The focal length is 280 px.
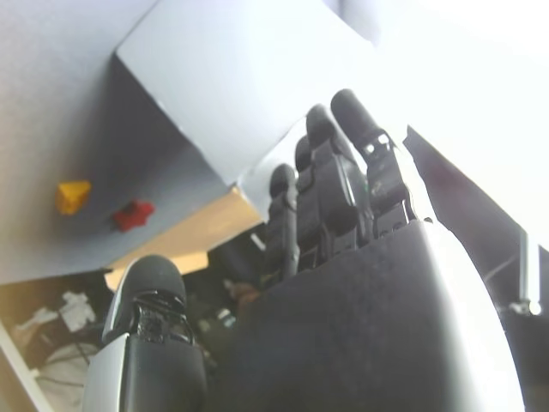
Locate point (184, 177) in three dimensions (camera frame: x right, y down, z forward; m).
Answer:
(-0.186, -0.072, 0.484)

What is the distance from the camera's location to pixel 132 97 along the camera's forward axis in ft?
0.957

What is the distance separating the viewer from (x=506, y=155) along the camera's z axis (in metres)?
0.431

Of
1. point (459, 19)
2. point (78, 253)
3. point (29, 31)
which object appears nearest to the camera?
point (29, 31)

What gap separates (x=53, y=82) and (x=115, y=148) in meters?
0.107

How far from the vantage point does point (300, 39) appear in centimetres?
20.7

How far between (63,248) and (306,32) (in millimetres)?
435

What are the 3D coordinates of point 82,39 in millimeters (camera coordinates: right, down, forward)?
(-166, -142, 218)

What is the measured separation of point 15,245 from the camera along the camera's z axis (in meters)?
0.336

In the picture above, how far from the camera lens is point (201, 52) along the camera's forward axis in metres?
0.222

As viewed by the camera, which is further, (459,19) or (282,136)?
(459,19)

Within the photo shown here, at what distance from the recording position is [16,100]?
0.219 m

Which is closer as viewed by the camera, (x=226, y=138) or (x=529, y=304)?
(x=226, y=138)

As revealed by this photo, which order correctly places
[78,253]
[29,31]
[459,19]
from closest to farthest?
[29,31] < [459,19] < [78,253]

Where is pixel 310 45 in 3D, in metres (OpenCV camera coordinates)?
(0.013, -0.126, 0.205)

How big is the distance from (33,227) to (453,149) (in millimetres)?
632

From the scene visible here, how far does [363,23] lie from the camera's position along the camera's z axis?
1.317 ft

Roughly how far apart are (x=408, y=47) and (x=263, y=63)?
27.8 centimetres

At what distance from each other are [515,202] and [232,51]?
520mm

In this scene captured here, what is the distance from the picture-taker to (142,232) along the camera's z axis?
1.744 ft

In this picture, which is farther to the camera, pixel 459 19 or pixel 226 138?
pixel 459 19

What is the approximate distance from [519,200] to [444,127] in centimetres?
18.0

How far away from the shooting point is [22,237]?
33.6cm
